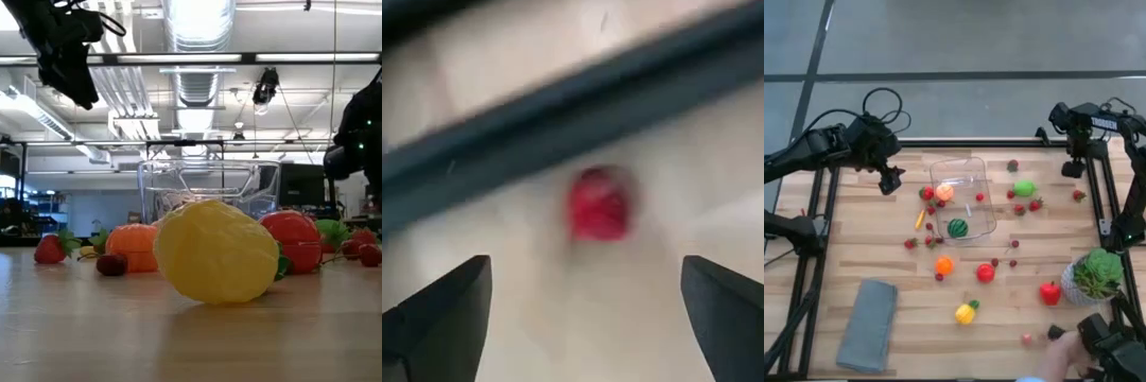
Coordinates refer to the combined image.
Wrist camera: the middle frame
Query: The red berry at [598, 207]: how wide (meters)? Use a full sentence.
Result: The red berry at [598, 207] is approximately 0.02 m in width.
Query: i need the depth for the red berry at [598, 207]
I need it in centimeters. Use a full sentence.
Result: The range from the camera to the red berry at [598, 207] is 11 cm.
